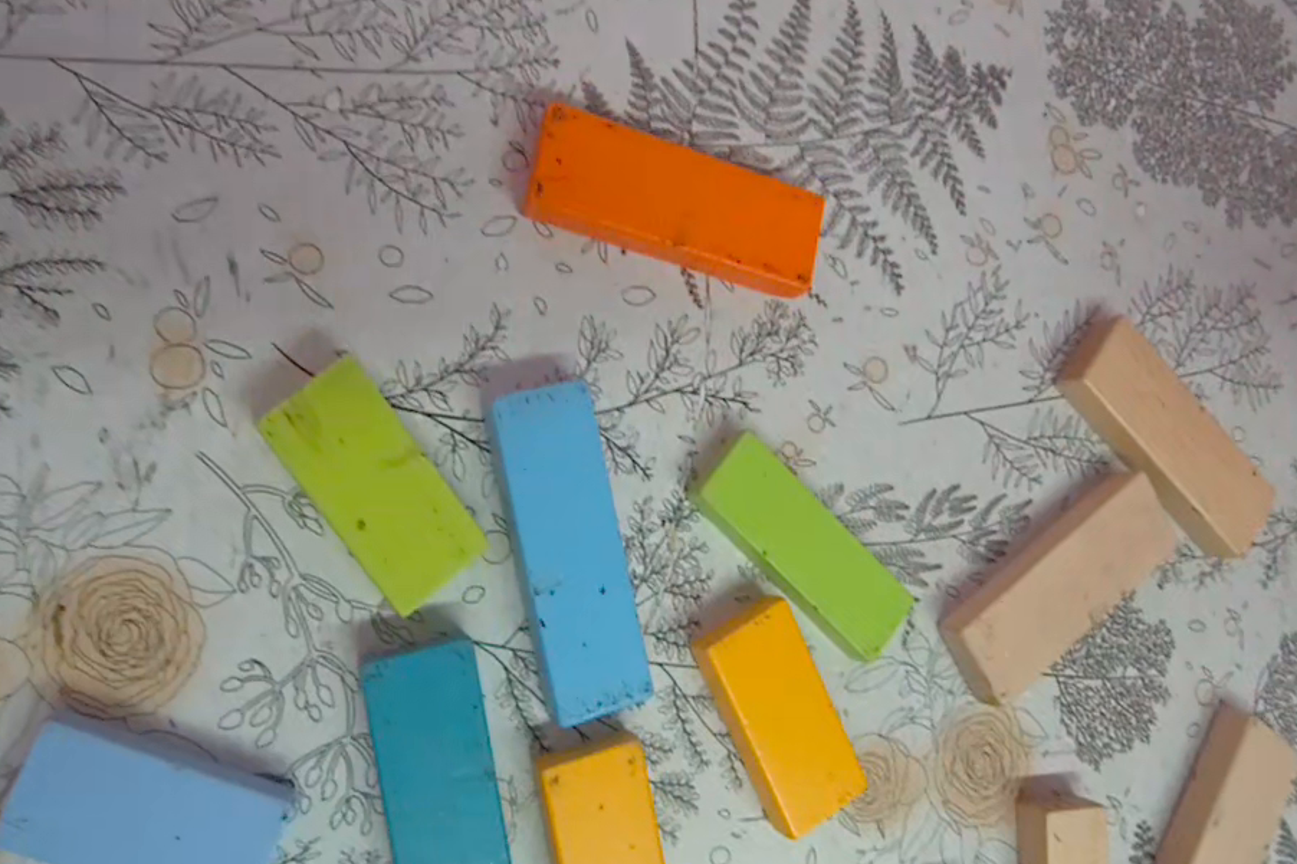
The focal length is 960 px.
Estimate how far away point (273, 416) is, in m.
0.24
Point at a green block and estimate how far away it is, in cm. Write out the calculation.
Pixel: (762, 506)
Opposite edges: (719, 461), (891, 638)
Span in pixels = sqrt((891 - 719)^2 + (638 - 461)^2) = 247 px
Actual span: about 7.5 cm
Distance from the camera = focal length * actual span / span in pixels = 960 * 7.5 / 247 = 29.1 cm
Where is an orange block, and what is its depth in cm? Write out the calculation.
Pixel: (620, 183)
Opposite edges: (533, 157), (817, 247)
Span in pixels = sqrt((817 - 533)^2 + (247 - 157)^2) = 298 px
Actual span: about 8.7 cm
Distance from the camera = focal length * actual span / span in pixels = 960 * 8.7 / 298 = 28.0 cm
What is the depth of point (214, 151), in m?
0.26
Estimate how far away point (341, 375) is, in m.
0.25
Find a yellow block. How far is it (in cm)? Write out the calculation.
Pixel: (754, 656)
Opposite edges: (737, 617), (826, 818)
Span in pixels = sqrt((826 - 737)^2 + (818 - 617)^2) = 220 px
Actual span: about 6.2 cm
Distance from the camera = focal length * actual span / span in pixels = 960 * 6.2 / 220 = 27.1 cm
